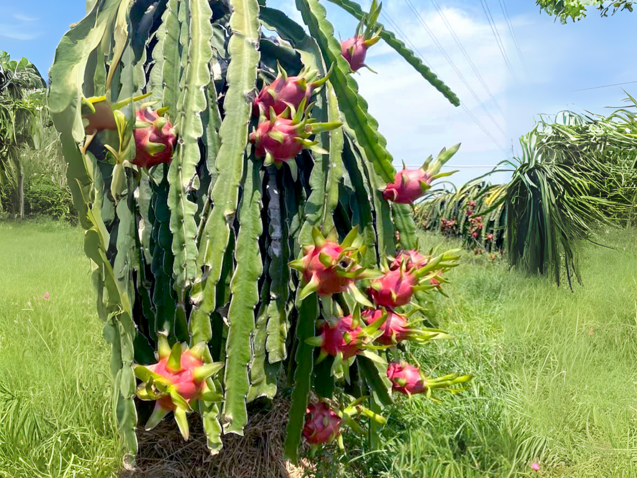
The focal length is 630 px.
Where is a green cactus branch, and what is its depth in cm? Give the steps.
Position in the image: (242, 300)
Opposite edges: (233, 431), (252, 157)
Span in the image = √((252 - 233)² + (431 - 157)²) = 275 px
Physical span ≈ 45.1 cm
Distance from the camera = focal length · physical span / span in the image = 630 · 45.1 / 275 = 103.3 cm
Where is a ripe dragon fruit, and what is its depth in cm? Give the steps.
Position in the image: (176, 382)
Opposite edges: (148, 429), (201, 343)
Span in the image = √((201 - 148)² + (429 - 343)²) = 101 px
Physical span ≈ 14.8 cm
Distance from the camera = focal length · physical span / span in the image = 630 · 14.8 / 101 = 92.3 cm
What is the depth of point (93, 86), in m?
0.96
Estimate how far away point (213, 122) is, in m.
1.11
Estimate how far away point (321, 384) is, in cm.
117.7
